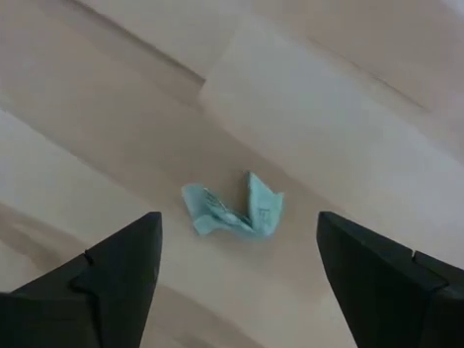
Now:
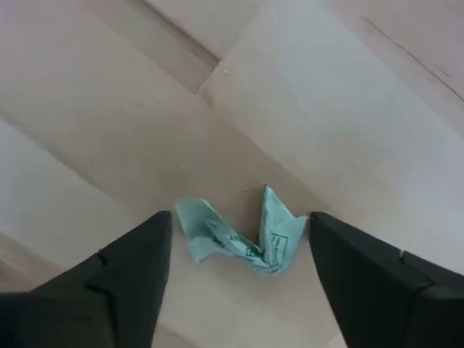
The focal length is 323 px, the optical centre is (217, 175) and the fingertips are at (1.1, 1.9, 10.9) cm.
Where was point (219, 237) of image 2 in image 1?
[216, 213]
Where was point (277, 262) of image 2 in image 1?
[262, 227]
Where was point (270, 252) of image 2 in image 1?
[257, 222]
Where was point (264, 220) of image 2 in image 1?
[250, 197]
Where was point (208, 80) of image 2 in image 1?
[198, 95]
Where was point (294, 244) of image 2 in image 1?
[276, 216]
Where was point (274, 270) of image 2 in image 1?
[260, 233]
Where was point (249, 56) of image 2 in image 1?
[225, 75]
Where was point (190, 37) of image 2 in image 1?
[180, 65]
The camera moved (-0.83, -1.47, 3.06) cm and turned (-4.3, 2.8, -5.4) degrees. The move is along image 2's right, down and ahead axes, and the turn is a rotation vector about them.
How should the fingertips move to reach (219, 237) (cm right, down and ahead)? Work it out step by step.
Same point in image 1: (216, 213)
Lens distortion: small
Without the rotation = (216, 213) rotated by (4.3, -2.8, 5.4) degrees = (198, 188)
Parallax in y = 188 − 237 = -49 px
Pixels from centre = 188 − 175 = 13 px
Depth = (focal length × move down − pixels from centre × move ahead) / parallax = (323 × (-1.47) − 13 × 3.06) / (-49) = (-474.81 − 39.78) / (-49) = -514.59 / (-49) = 10.5 cm
Right of the camera = (x − centre x) × depth / focal length = (219 − 217) × 10.5 / 323 = 0.1 cm
Down from the camera = (y − centre y) × depth / focal length = (237 − 175) × 10.5 / 323 = 2.0 cm
From the fingertips = (right, down, depth) − fingertips = (0.1, 2.0, 10.5) − (1.1, 1.9, 10.9) = (-1.0, 0.1, -0.4) cm
Between the fingers? yes
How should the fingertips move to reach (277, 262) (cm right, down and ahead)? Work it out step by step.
Same point in image 1: (262, 227)
Lens distortion: small
Without the rotation = (262, 227) rotated by (4.3, -2.8, 5.4) degrees = (242, 205)
Parallax in y = 205 − 262 = -57 px
Pixels from centre = 205 − 175 = 30 px
Depth = (focal length × move down − pixels from centre × move ahead) / parallax = (323 × (-1.47) − 30 × 3.06) / (-57) = (-474.81 − 91.8) / (-57) = -566.61 / (-57) = 9.9 cm
Right of the camera = (x − centre x) × depth / focal length = (277 − 217) × 9.9 / 323 = 1.8 cm
Down from the camera = (y − centre y) × depth / focal length = (262 − 175) × 9.9 / 323 = 2.7 cm
From the fingertips = (right, down, depth) − fingertips = (1.8, 2.7, 9.9) − (1.1, 1.9, 10.9) = (0.7, 0.8, -1.0) cm
Between the fingers? yes
